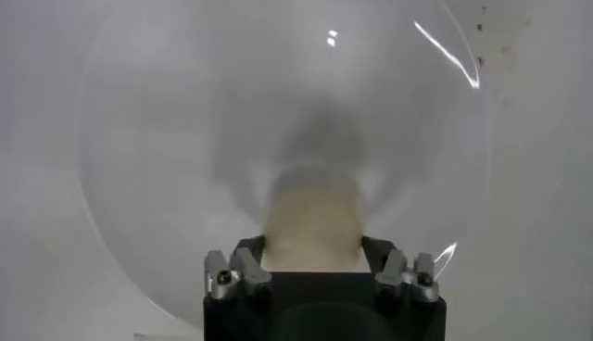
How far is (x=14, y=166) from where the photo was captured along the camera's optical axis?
23.0 cm

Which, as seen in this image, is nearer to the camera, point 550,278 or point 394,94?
point 394,94

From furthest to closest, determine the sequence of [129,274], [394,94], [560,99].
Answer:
[560,99]
[394,94]
[129,274]

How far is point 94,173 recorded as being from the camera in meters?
0.22

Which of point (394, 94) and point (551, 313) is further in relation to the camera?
point (551, 313)

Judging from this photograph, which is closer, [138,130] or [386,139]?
[138,130]

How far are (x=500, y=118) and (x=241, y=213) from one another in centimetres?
24.8

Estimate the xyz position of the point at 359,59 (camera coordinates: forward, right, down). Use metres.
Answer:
(0.251, 0.049, -0.093)

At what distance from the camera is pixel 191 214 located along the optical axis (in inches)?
9.47

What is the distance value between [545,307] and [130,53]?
1.390ft

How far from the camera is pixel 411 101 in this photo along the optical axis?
10.11 inches

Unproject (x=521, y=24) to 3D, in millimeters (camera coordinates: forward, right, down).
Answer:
(275, 202, -135)

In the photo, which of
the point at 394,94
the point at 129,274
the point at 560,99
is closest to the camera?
the point at 129,274

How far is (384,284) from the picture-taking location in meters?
0.15

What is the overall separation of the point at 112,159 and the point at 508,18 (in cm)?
35.6

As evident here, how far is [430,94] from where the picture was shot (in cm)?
25.5

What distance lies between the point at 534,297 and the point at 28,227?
44.3 cm

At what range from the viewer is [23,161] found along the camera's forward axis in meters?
0.23

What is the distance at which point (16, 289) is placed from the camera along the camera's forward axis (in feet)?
0.76

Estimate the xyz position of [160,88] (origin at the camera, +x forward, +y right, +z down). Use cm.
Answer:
(23.0, -10.6, -6.3)

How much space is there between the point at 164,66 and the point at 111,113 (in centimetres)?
5.2

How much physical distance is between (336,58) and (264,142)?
9.1 centimetres

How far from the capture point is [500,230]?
278 mm
